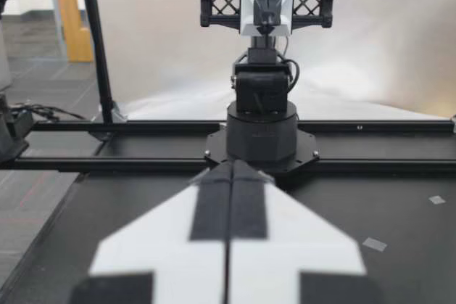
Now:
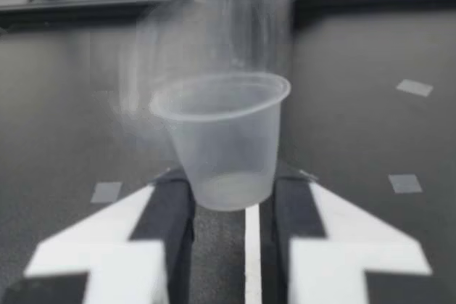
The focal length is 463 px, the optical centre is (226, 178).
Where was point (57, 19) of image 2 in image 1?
[125, 169]
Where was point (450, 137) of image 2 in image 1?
[392, 278]
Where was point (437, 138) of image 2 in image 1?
[384, 278]
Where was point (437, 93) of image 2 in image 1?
[388, 245]
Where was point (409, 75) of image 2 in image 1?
[371, 230]
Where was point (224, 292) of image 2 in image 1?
out of view
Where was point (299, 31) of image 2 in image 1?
[299, 191]
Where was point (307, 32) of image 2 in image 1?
[304, 192]
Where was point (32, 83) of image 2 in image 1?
[116, 224]
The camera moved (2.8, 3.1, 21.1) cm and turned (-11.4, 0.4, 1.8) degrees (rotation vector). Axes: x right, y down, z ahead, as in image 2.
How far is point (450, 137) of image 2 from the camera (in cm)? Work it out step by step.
Same point in image 1: (392, 278)
Lens distortion: small
Without the rotation = (392, 278) rotated by (11.4, -0.4, -1.8) degrees = (386, 179)
Shift in x = 386 - 450 = -64 px
Pixels from centre = 386 - 226 = 160 px
Depth = (focal length * move right - pixels from centre * move ahead) / shift = (463 * 2.8 - 160 * 21.1) / (-64) = (1296.4 - 3376) / (-64) = -2079.6 / (-64) = 32.5 cm
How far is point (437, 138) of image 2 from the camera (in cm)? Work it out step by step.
Same point in image 1: (384, 278)
Lens distortion: small
Without the rotation = (384, 278) rotated by (11.4, -0.4, -1.8) degrees = (379, 179)
Shift in x = 379 - 437 = -58 px
Pixels from centre = 379 - 226 = 153 px
Depth = (focal length * move right - pixels from centre * move ahead) / shift = (463 * 2.8 - 153 * 21.1) / (-58) = (1296.4 - 3228.3) / (-58) = -1931.9 / (-58) = 33.3 cm
